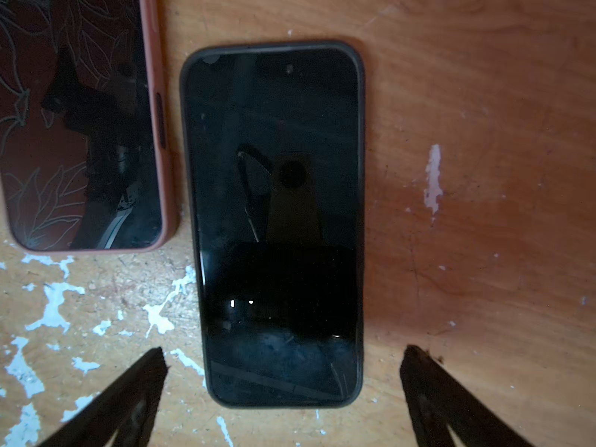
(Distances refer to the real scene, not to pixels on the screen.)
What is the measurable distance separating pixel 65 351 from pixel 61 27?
0.463 ft

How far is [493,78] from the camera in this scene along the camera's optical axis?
111mm

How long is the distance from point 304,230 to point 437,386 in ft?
0.220

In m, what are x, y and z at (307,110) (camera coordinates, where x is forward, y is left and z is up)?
(0.104, -0.004, 0.044)

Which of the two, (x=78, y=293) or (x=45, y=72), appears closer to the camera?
(x=45, y=72)

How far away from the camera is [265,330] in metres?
0.120

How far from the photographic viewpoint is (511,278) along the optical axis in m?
0.126

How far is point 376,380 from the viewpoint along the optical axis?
133 millimetres

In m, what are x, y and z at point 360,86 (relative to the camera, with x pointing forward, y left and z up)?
(0.103, -0.025, 0.053)

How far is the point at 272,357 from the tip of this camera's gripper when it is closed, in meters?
0.031

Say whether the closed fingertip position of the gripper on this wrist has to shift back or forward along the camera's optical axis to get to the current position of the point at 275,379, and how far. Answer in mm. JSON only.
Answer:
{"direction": "forward", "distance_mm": 30}

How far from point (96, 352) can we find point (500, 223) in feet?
0.678

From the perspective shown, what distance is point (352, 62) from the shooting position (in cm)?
10.1

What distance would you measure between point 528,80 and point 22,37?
210 millimetres

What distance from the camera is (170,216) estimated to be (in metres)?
0.109

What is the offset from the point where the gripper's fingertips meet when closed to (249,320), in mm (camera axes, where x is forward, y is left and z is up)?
(24, 17, 5)

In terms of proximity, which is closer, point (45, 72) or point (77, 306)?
point (45, 72)

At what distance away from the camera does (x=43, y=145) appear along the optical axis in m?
0.099

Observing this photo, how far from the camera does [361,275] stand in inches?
4.66

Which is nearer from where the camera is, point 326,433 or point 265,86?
point 265,86

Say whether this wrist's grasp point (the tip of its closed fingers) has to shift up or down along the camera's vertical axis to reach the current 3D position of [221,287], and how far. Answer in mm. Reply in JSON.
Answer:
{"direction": "up", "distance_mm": 20}

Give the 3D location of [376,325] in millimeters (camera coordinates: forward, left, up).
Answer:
(128, -38, -47)

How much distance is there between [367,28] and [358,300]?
0.367 feet

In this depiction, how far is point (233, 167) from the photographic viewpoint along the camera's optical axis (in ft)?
0.352

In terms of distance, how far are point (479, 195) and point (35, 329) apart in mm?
226
